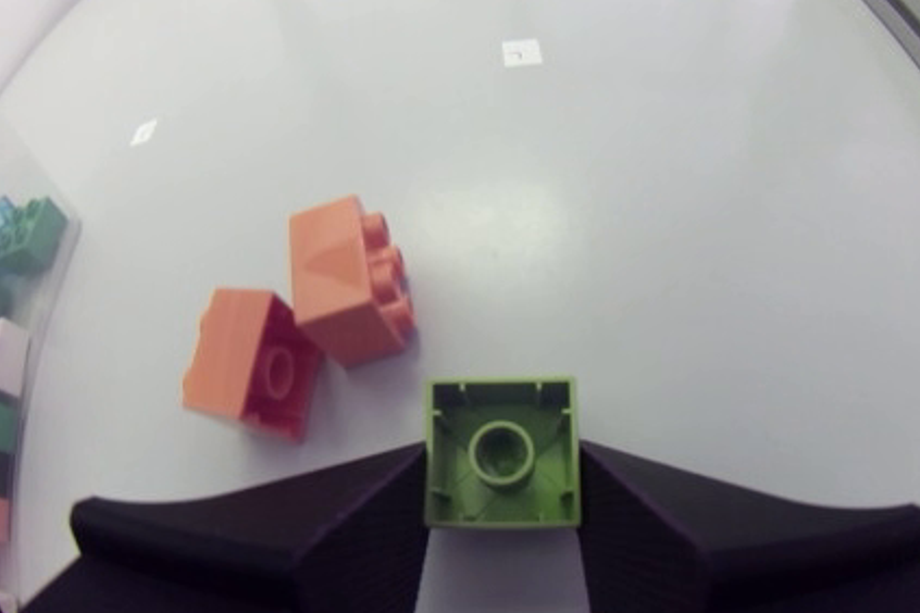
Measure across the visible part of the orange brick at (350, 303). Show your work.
Physical span ~ 4.3 cm
Opposite edges: (330, 202), (363, 364)
Span in pixels = sqrt((363 - 330)**2 + (364 - 202)**2) = 165 px
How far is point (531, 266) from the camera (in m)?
0.139
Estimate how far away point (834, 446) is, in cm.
10.9
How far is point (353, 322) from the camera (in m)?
0.110
